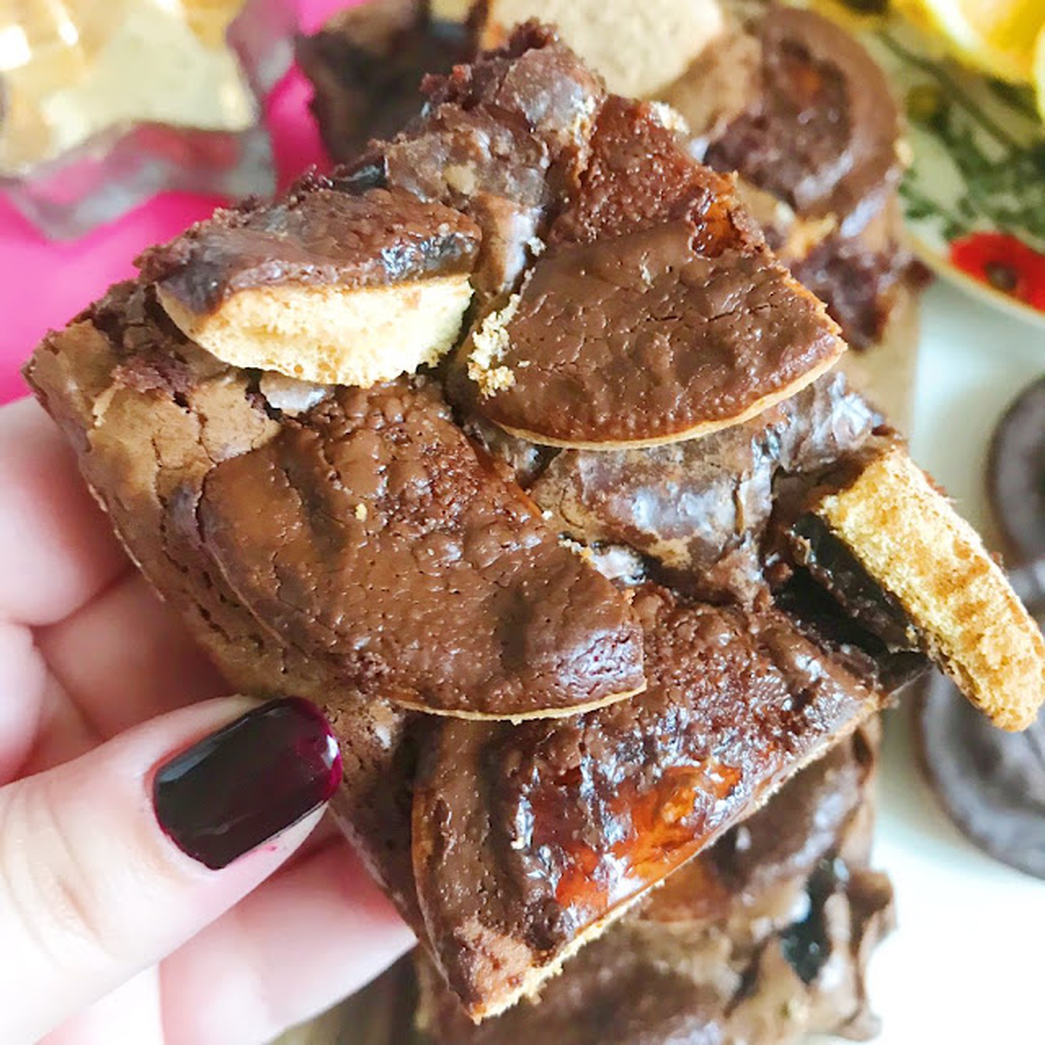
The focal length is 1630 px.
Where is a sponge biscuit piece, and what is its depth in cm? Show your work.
Location: (647, 307)
Endpoints: (493, 422), (755, 226)
Size in pixels = √((755 - 493)² + (422 - 226)²) = 327 px
Actual size ≈ 2.4 cm
Depth = focal length × actual size / size in pixels = 1630 × 2.4 / 327 = 12.0 cm
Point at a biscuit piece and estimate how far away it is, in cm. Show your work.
Location: (613, 791)
Endpoints: (430, 928), (815, 644)
Size in pixels = √((815 - 430)² + (928 - 644)²) = 478 px
Actual size ≈ 3.7 cm
Depth = focal length × actual size / size in pixels = 1630 × 3.7 / 478 = 12.6 cm
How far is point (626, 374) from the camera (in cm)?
11.9
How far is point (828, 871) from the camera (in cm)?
18.7
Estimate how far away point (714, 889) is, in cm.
18.0
